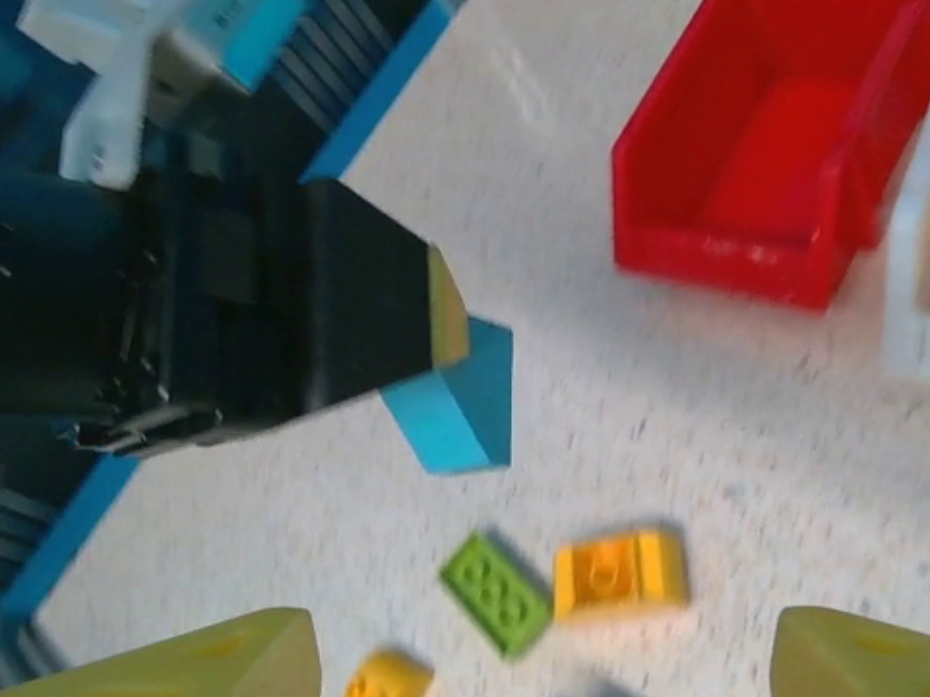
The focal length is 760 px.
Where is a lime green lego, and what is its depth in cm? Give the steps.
Position in the image: (493, 589)
Opposite edges: (473, 618), (522, 572)
Size in the image = √((522 − 473)² + (618 − 572)²) = 67 px
Real size ≈ 3.4 cm
Depth = focal length × real size / size in the image = 760 × 3.4 / 67 = 38.6 cm
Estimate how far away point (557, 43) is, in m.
0.616
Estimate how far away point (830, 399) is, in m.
0.352
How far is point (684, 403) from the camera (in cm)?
38.8
